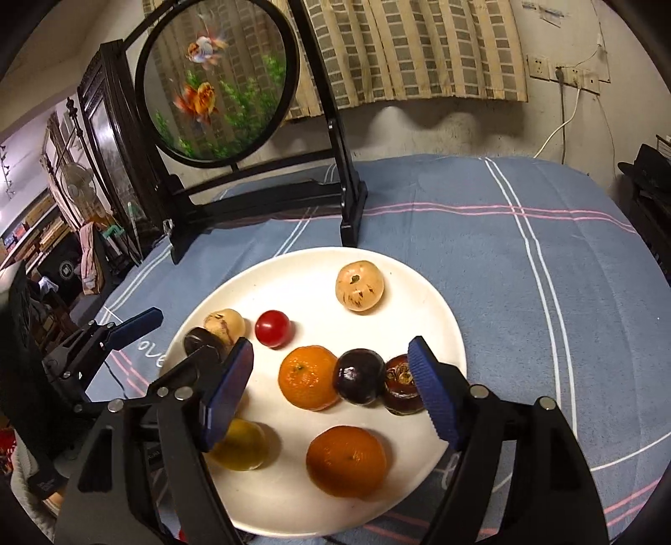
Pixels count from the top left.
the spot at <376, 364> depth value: 14.5cm
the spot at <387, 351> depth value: 18.9cm
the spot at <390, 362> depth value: 16.0cm
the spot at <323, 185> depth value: 34.5cm
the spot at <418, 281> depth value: 20.0cm
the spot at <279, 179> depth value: 55.2cm
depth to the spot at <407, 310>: 20.2cm
